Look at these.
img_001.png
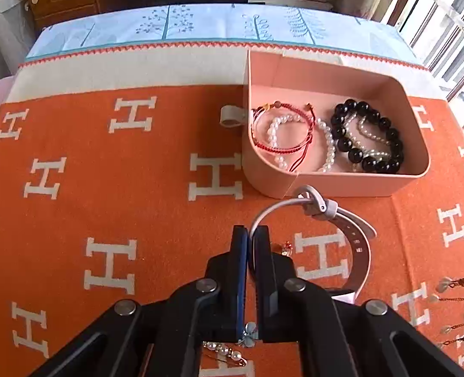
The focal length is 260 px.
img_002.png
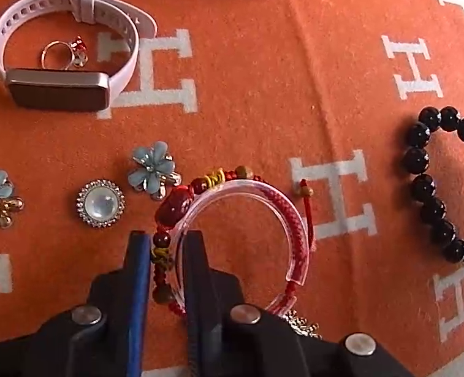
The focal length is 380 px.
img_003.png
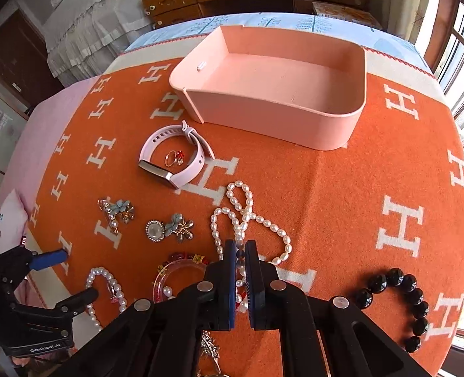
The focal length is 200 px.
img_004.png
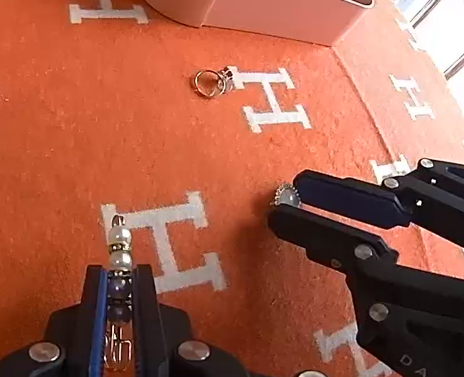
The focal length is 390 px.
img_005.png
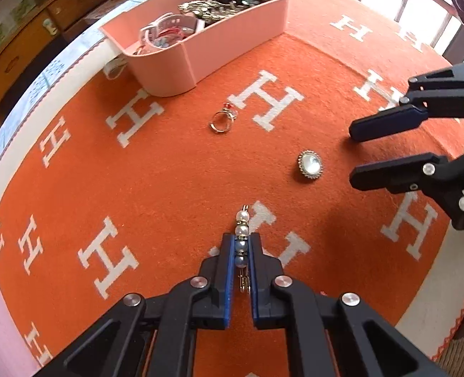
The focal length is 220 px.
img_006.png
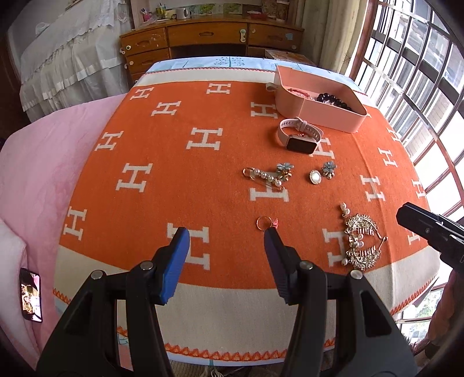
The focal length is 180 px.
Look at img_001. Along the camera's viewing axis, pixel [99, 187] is 21.6 cm out.
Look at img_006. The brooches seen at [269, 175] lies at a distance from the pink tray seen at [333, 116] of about 16.9 cm.
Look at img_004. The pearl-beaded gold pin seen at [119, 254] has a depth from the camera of 12.5 cm.
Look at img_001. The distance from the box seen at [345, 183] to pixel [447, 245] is 15.8 cm.
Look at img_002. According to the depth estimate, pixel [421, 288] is 19.2 cm from the camera.
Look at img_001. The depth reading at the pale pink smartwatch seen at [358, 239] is 12.9 cm.
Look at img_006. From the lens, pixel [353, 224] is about 17.5 cm away.
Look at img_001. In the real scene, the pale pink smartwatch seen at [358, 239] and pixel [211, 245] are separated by 11.4 cm, point to point.
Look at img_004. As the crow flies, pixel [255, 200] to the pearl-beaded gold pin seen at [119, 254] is 8.1 cm.
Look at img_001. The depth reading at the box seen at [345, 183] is 19.8 cm.
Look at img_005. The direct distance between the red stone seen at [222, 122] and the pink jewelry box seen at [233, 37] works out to 7.7 cm.
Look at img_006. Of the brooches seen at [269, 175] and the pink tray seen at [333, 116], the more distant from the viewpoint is the pink tray.
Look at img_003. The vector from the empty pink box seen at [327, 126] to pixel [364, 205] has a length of 6.7 cm.
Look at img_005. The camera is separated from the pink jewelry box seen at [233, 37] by 15.1 cm.
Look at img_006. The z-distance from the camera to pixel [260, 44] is 84.2 cm.
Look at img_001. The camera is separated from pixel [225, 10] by 33.7 cm.
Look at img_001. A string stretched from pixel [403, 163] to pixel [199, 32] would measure 30.1 cm.
